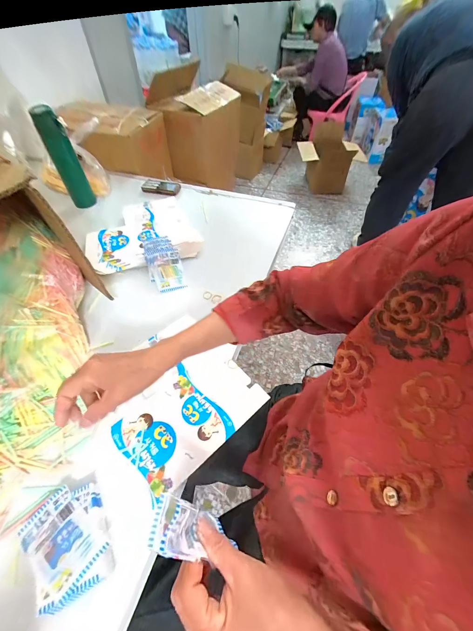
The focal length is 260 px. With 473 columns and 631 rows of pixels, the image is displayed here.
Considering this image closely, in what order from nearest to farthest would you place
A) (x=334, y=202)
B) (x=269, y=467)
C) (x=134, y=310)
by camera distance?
(x=269, y=467) < (x=134, y=310) < (x=334, y=202)

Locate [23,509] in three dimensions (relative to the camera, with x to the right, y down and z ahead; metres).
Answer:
(-0.290, 0.263, 0.353)

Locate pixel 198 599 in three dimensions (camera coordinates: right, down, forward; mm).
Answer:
(-32, 236, 216)

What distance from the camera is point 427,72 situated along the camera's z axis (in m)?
1.048

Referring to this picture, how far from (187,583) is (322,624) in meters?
0.122

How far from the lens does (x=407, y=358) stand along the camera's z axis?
0.229 meters

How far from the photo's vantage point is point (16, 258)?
1.537 feet

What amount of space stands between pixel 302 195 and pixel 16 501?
267.2 cm

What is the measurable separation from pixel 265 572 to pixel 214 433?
0.189m

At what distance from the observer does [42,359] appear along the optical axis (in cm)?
46.1

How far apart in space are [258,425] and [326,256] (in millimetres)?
1556

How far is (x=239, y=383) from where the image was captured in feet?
1.513

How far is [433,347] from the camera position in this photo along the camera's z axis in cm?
21.2

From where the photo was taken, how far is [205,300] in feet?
1.890

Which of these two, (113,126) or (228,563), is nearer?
(228,563)

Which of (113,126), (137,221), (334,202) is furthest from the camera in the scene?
(334,202)

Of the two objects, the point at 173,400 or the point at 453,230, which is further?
the point at 173,400

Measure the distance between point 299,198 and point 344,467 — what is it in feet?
8.480

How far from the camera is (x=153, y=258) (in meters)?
0.608

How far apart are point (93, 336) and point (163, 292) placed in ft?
0.552

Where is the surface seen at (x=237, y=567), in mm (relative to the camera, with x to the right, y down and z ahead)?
(1, 225, 232)

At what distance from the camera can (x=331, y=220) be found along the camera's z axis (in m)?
2.094

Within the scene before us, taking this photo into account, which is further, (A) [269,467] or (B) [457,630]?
(A) [269,467]
